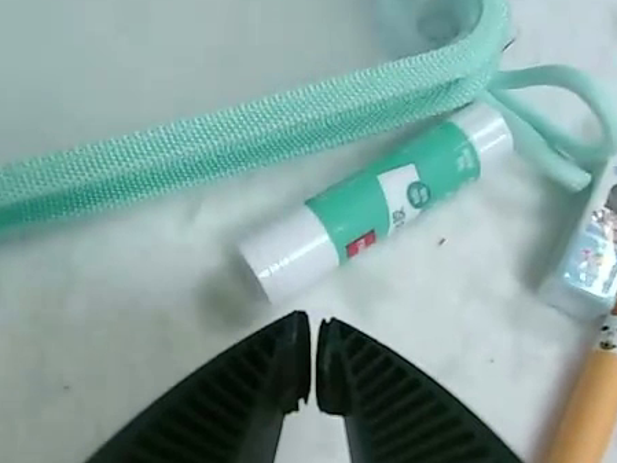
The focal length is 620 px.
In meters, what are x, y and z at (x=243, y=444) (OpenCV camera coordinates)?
(-0.010, 0.033, 0.096)

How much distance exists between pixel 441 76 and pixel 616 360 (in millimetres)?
89

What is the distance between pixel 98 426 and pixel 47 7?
132mm

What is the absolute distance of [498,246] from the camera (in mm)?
180

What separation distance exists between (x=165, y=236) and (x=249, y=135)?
3.9 cm

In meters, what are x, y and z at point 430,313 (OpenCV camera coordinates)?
(0.034, 0.023, 0.172)

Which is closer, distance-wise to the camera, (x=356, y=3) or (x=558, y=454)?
(x=558, y=454)

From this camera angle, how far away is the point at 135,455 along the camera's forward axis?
0.093 metres

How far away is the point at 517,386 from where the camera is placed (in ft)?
0.542

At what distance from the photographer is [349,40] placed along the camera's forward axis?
8.05 inches

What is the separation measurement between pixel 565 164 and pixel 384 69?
63 millimetres

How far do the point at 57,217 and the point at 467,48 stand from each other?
0.399 ft

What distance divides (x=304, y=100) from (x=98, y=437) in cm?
10.0

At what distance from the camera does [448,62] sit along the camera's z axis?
16.5 cm

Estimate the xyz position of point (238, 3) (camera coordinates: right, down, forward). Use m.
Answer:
(-0.023, -0.075, 0.208)

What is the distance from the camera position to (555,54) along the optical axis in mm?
206

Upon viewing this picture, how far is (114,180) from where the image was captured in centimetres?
16.6

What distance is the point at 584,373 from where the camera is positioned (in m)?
0.163

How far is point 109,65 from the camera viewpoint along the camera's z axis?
0.197m
